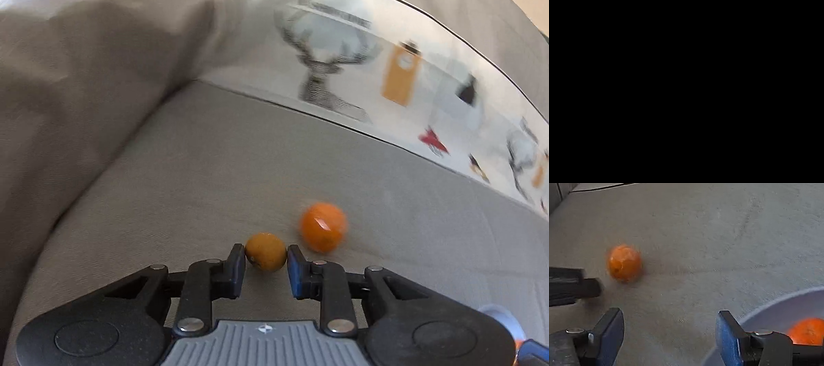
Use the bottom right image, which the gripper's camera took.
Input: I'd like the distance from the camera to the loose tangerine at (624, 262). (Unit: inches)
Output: I'd say 13.4 in.
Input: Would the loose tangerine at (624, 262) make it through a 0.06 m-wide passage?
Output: Yes.
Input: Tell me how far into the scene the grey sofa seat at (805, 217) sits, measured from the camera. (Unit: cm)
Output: 33.6 cm.
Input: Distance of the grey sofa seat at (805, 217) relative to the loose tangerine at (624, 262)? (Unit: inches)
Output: About 7.9 in apart.
